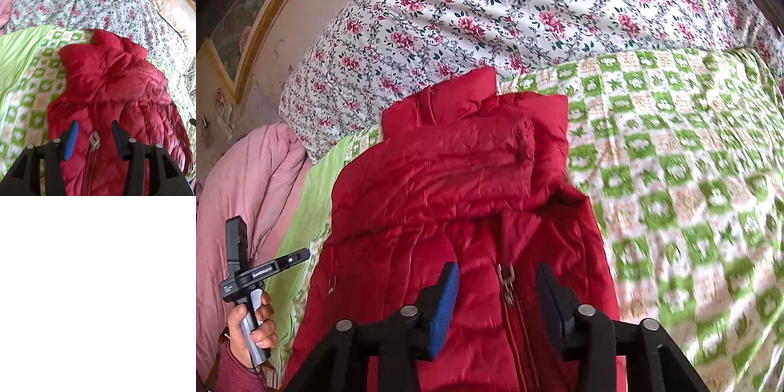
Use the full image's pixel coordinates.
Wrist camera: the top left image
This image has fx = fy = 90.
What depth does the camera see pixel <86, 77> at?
20.8 centimeters
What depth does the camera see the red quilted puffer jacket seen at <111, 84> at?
22.2 centimeters
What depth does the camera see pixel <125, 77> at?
23.6 centimeters
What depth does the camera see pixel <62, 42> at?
31.0 centimeters
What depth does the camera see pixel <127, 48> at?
34.5 centimeters
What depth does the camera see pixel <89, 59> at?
21.9 centimeters
